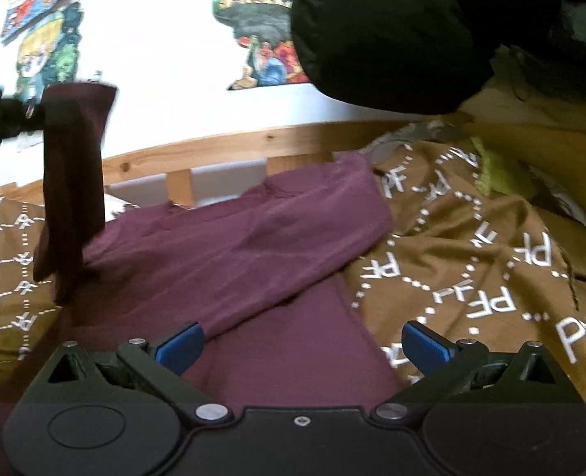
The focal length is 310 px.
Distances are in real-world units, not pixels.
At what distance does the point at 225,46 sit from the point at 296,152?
0.983ft

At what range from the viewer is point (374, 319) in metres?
0.22

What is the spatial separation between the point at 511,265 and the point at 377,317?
0.11 metres

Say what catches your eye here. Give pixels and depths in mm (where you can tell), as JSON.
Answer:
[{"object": "brown blanket", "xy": [484, 261], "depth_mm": 216}, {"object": "wooden bed rail", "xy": [225, 146], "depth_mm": 565}, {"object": "black padded garment", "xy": [385, 35], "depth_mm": 257}, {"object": "white wall bearing cartoon posters", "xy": [48, 52]}]

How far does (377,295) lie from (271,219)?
14.9cm

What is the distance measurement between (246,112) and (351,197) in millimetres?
404

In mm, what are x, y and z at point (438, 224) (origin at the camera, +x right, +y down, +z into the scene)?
(137, -14, 267)

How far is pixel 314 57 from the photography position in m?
0.32

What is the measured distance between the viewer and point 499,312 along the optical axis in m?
0.16

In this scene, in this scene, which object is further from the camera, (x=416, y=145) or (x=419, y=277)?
(x=416, y=145)

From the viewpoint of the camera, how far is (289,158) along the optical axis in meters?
0.58

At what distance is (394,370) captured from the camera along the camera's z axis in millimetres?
167

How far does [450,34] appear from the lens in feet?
0.77

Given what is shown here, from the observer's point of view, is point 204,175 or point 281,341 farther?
point 204,175

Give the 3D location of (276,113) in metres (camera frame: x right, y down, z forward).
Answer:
(-0.037, -0.267, 0.619)

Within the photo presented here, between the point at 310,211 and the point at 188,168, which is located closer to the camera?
the point at 310,211

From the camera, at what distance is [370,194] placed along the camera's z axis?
1.030ft

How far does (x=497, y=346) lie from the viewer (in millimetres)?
144
